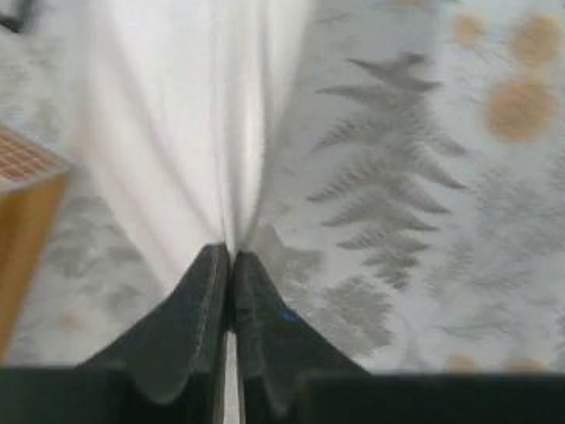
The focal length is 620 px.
depth from camera for the surface at (331, 85)
Measure in cm.
Estimated at 39.7 centimeters.
Give the depth of the surface at (374, 160) relative to the camera. Measure in cm.
Around 40.3 centimeters.
How long would a straight line from the surface at (457, 185) to the surface at (398, 96) be, in cm?
approx 6.8 centimeters
Depth of the surface at (484, 226) from the viewer, in cm?
It's 39.8 centimeters away.
Of the two, the surface at (439, 105) and the surface at (43, 93), which one is farther back?
The surface at (43, 93) is more distant.
What's the 3D distance the surface at (43, 93) to the surface at (374, 160), in cm?
I get 24.8 centimeters.
Depth reading at the surface at (398, 96), in cm?
Around 39.0 centimeters.
